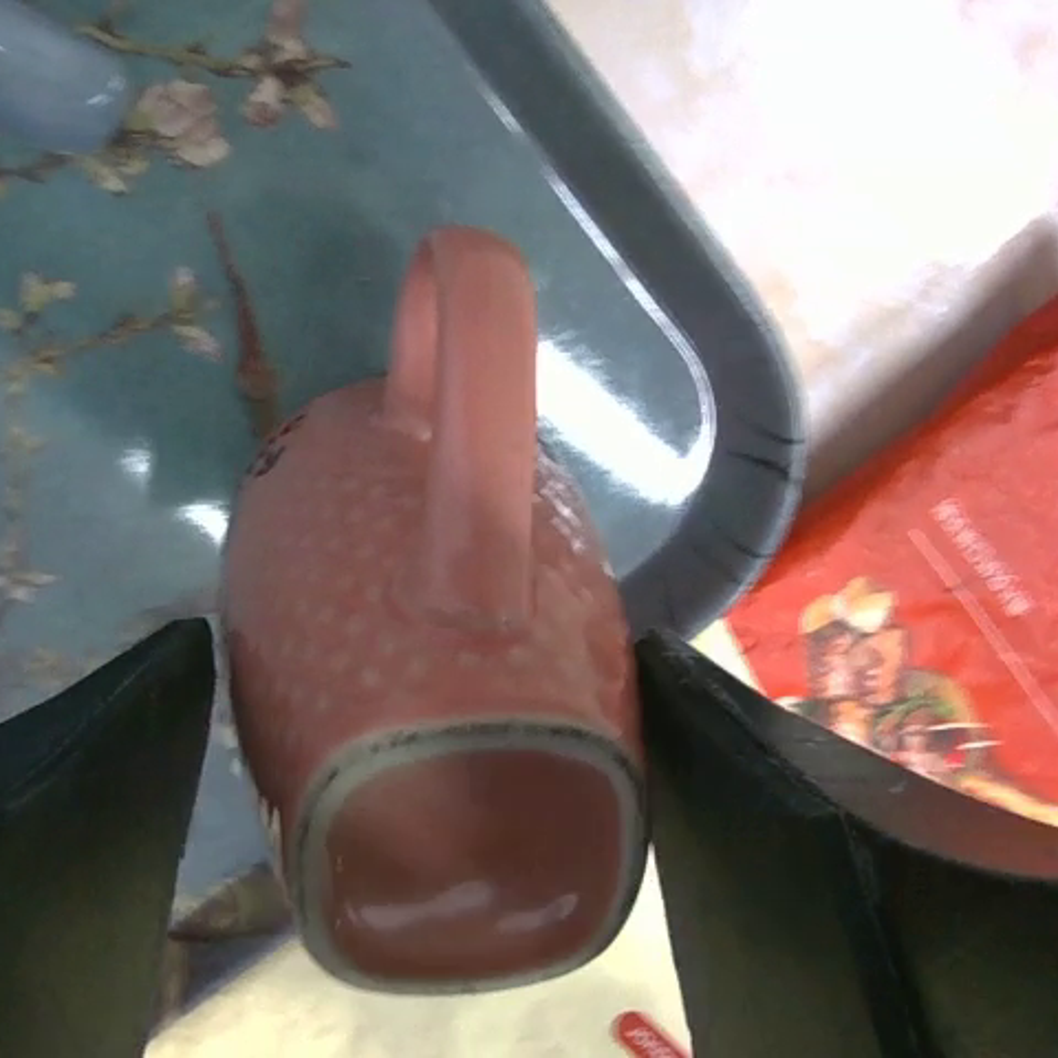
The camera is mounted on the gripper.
Question: Which side of the frame should the arm head for if it wants to touch the patterned tray @ [3, 292]: right or left? Format: JSON
Answer: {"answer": "left"}

Question: After spinning the image a half circle, would the patterned tray @ [3, 292] lie right or left of centre? Format: JSON
Answer: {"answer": "right"}

